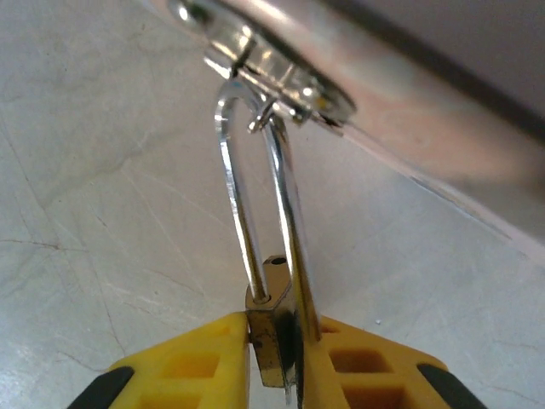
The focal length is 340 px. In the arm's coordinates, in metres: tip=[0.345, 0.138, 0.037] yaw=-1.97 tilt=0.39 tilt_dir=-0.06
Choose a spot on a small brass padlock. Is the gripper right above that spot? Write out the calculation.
Small brass padlock: pixel (277, 341)
Where the gripper would land: (273, 331)
Offset right in the picture ~ 0.001 m
Offset up in the picture ~ 0.002 m
Picture right, in the arm's axes = (cos(yaw), sin(yaw)) = (cos(-1.97), sin(-1.97)) = (-0.389, -0.921)
Picture up, in the arm's axes = (-sin(yaw), cos(yaw)) = (0.921, -0.389)
Move = offset right * picture right + offset up * picture up = 0.001 * (-0.389, -0.921) + 0.002 * (0.921, -0.389) = (0.001, -0.002) m
New position = tip + move = (0.345, 0.138) + (0.001, -0.002) = (0.346, 0.136) m
Distance to move = sqrt(0.001**2 + (-0.002)**2) = 0.002 m
Lined up (within 0.02 m)? 0.002 < 0.02, so yes
